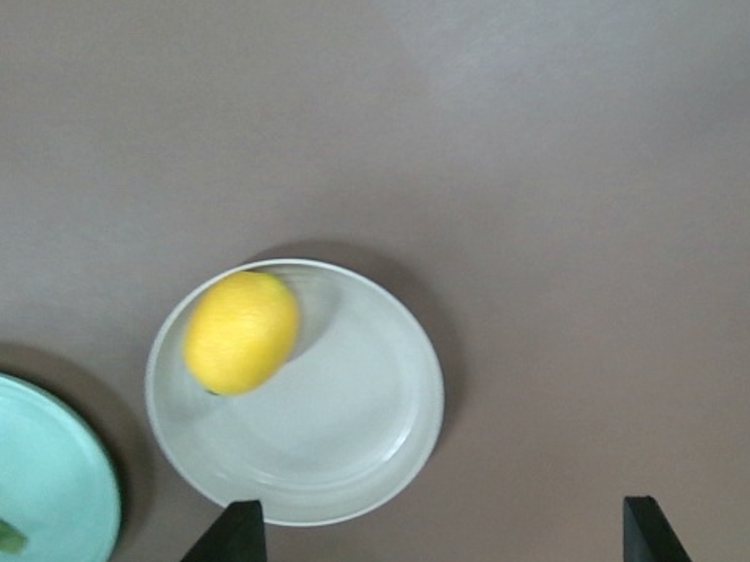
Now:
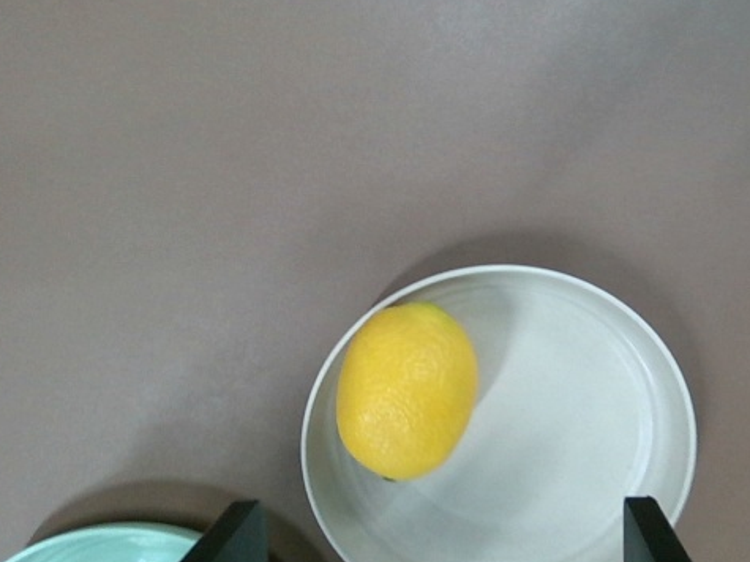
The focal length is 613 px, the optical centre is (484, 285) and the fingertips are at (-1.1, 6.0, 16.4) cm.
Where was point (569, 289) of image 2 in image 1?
[382, 299]
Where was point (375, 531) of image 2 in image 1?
[192, 429]
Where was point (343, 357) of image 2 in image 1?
[201, 296]
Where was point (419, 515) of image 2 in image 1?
[229, 426]
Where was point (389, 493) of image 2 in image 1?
[209, 403]
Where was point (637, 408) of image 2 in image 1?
[408, 393]
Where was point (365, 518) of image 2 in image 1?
[186, 418]
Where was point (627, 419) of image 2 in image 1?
[400, 399]
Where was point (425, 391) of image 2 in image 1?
[249, 335]
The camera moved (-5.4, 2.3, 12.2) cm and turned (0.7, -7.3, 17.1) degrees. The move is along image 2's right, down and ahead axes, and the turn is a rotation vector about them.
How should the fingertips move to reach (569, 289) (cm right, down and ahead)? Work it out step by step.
Match in image 1: (382, 299)
Lens distortion: small
Without the rotation = (382, 299) rotated by (-0.7, 7.3, -17.1) degrees = (469, 324)
Shift in x = 469 - 569 = -100 px
Pixels from centre = 469 - 484 = -15 px
Depth = (focal length * move right - pixels from centre * move ahead) / shift = (613 * (-5.4) - (-15) * 12.2) / (-100) = (-3310.2 - (-183)) / (-100) = -3127.2 / (-100) = 31.3 cm
Right of the camera = (x - centre x) * depth / focal length = (569 - 484) * 31.3 / 613 = 4.3 cm
Down from the camera = (y - centre y) * depth / focal length = (289 - 285) * 31.3 / 613 = 0.2 cm
Offset = (right, down, depth) - fingertips = (4.3, 0.2, 31.3) - (-1.1, 6.0, 16.4) = (5.4, -5.8, 14.9) cm
Would the fingertips close on that exact spot? no
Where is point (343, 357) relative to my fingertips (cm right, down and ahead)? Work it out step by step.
Match in image 1: (201, 296)
Lens distortion: small
Without the rotation = (201, 296) rotated by (-0.7, 7.3, -17.1) degrees = (305, 370)
Shift in x = 305 - 343 = -38 px
Pixels from centre = 305 - 484 = -179 px
Depth = (focal length * move right - pixels from centre * move ahead) / shift = (613 * (-5.4) - (-179) * 12.2) / (-38) = (-3310.2 - (-2183.8)) / (-38) = -1126.4 / (-38) = 29.6 cm
Right of the camera = (x - centre x) * depth / focal length = (343 - 484) * 29.6 / 613 = -6.8 cm
Down from the camera = (y - centre y) * depth / focal length = (357 - 285) * 29.6 / 613 = 3.5 cm
Offset = (right, down, depth) - fingertips = (-6.8, 3.5, 29.6) - (-1.1, 6.0, 16.4) = (-5.7, -2.5, 13.2) cm
Would the fingertips close on that exact spot? no
